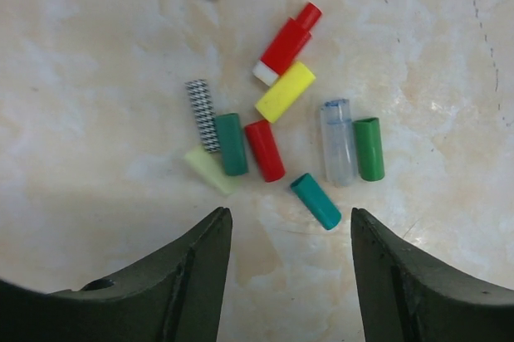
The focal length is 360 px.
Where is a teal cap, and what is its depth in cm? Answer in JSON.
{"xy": [315, 200], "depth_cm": 18.4}
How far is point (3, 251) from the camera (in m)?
0.21
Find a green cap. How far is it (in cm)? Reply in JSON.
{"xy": [369, 149], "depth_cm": 17.4}
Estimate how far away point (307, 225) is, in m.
0.20
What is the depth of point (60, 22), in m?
0.17
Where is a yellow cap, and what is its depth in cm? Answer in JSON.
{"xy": [285, 91], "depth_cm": 16.7}
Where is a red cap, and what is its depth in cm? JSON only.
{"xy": [264, 149], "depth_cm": 17.7}
